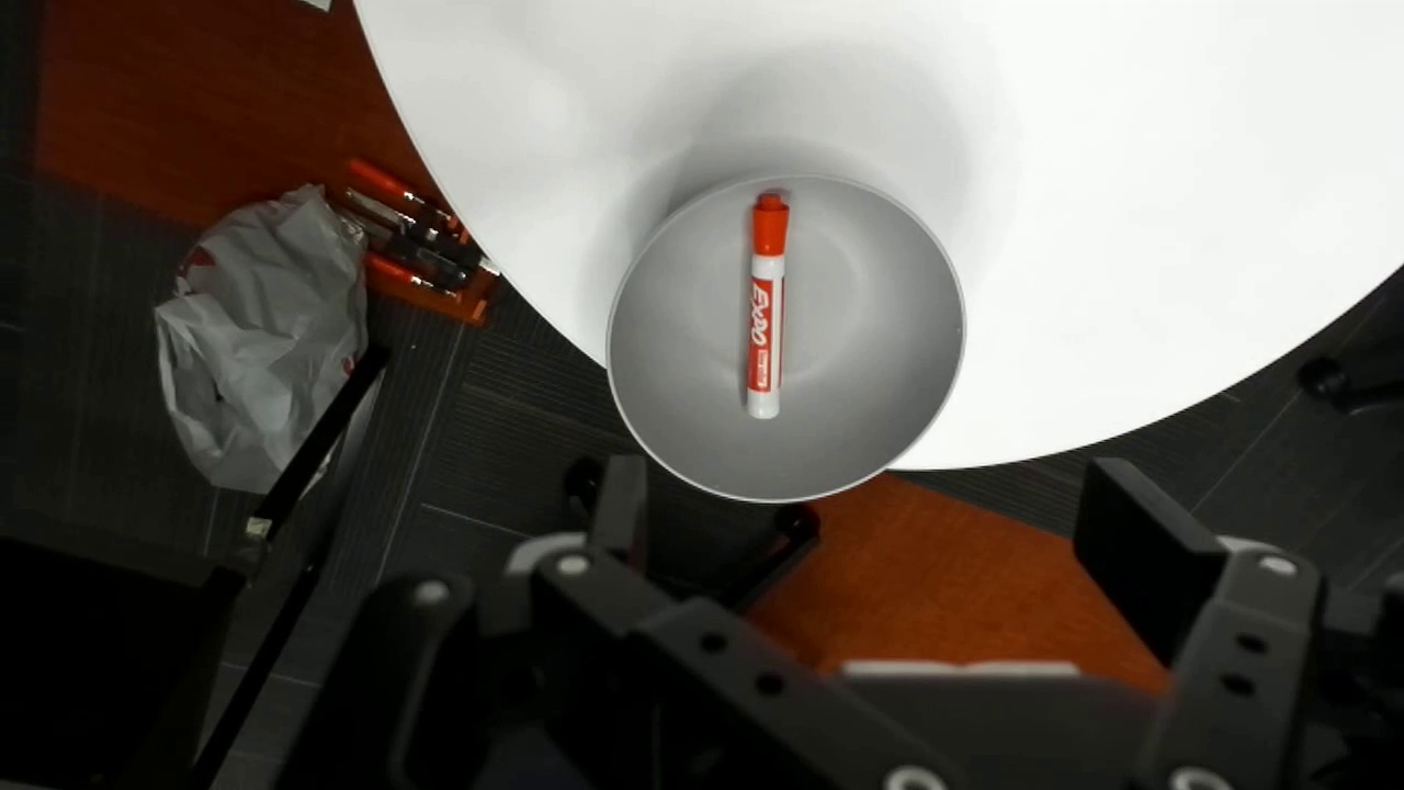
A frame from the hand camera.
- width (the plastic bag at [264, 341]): 0.234 metres
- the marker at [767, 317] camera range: 0.412 metres
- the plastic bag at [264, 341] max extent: 0.342 metres
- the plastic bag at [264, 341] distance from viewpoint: 0.927 metres
